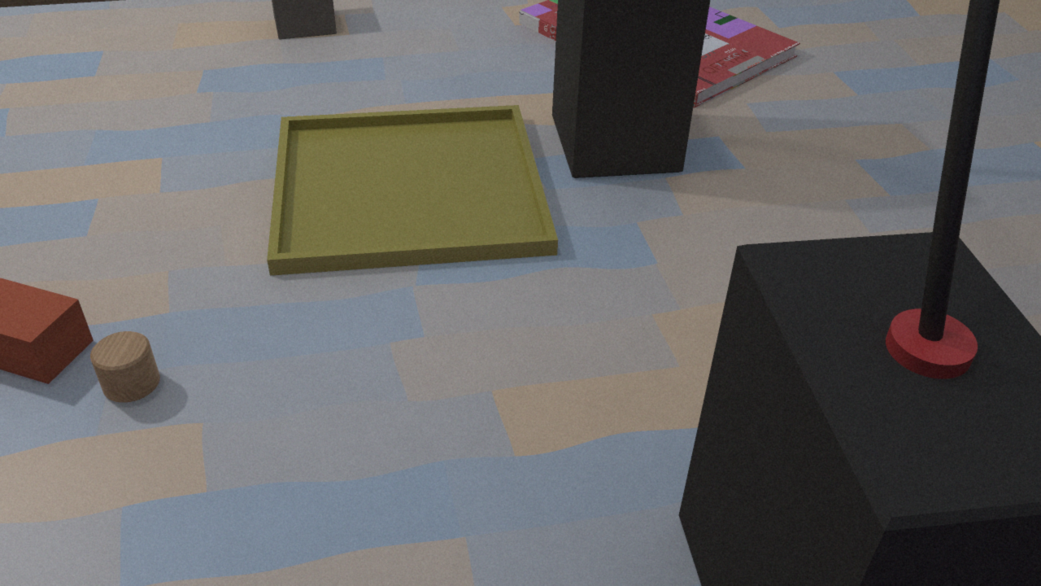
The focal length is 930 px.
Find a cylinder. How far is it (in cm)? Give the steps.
Pixel: (125, 366)
Edges: (114, 333), (136, 399)
Apparent size = sqrt((136 - 114)**2 + (399 - 333)**2) = 70 px
Real size ~ 3.1 cm
Distance = focal length * real size / apparent size = 930 * 3.1 / 70 = 41.2 cm
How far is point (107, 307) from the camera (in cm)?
46.6
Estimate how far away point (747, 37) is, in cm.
69.8
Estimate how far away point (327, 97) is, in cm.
63.6
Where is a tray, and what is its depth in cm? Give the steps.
Pixel: (406, 190)
Edges: (274, 196), (539, 177)
Apparent size = sqrt((539 - 274)**2 + (196 - 177)**2) = 266 px
Real size ~ 15.2 cm
Distance = focal length * real size / apparent size = 930 * 15.2 / 266 = 53.1 cm
